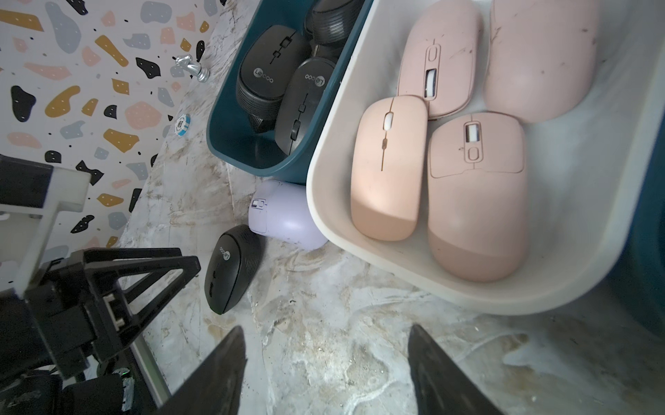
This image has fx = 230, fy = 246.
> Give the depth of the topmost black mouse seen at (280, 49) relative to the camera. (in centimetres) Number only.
23.5
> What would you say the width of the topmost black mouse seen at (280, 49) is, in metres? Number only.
0.049
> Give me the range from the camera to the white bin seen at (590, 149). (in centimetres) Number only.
13.7
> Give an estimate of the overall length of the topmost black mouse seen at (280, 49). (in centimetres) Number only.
9.6
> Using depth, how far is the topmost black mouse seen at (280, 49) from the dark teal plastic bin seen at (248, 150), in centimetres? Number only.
12.1
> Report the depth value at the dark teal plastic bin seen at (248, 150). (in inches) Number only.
12.1
